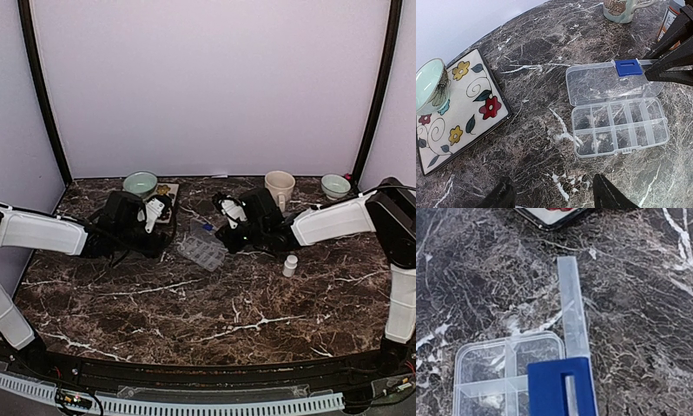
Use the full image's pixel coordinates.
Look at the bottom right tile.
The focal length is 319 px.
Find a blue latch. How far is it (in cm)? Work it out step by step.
Location: (565, 398)
Opposite edges: (530, 403), (593, 395)
Span in the image = √((593 − 530)² + (403 − 395)²) = 64 px
Actual span ≈ 1.9 cm
Distance from the camera = focal length × actual span ÷ span in the image = 319 × 1.9 ÷ 64 = 9.5 cm
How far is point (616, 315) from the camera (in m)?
0.20
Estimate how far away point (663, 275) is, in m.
0.21
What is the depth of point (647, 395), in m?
0.18
